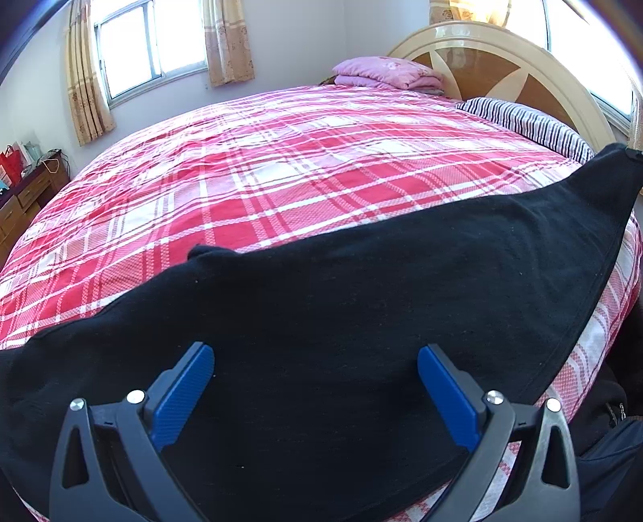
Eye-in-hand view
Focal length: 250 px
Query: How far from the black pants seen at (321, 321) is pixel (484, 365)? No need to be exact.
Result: 9 centimetres.
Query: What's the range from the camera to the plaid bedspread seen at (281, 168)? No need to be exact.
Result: 26 centimetres.
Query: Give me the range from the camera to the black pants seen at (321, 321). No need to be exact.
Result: 12 centimetres.
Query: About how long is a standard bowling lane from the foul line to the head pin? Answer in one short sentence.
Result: It is 60 feet long, or about 18.3 metres.
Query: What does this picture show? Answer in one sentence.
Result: Two gripper jaws with blue pads are in front of a black garment spread across a bed with a red and white plaid cover, in a bright room with curtained windows.
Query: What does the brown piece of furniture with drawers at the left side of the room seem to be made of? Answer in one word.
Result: Wood
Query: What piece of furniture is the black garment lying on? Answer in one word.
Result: Bed
